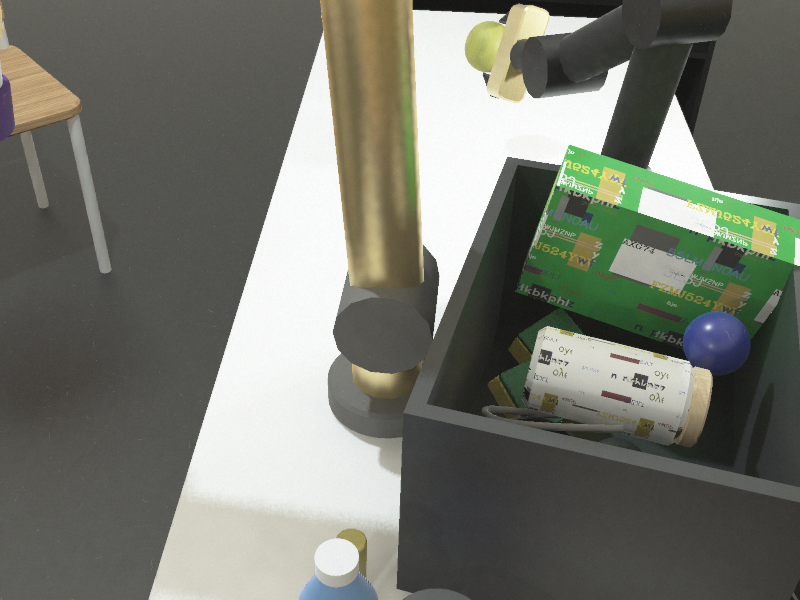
Operator: Between the box located at <655, 250> and the surface at <309, 361>, which is further from where the shot was taken?
Robot: surface at <309, 361>
Operator: Is the jar located at <617, 387> at less than 37 cm from the camera?
Robot: no
Operator: Say which is more distant from the camera: the ball located at <716, 343> or the surface at <505, 330>.
Robot: surface at <505, 330>
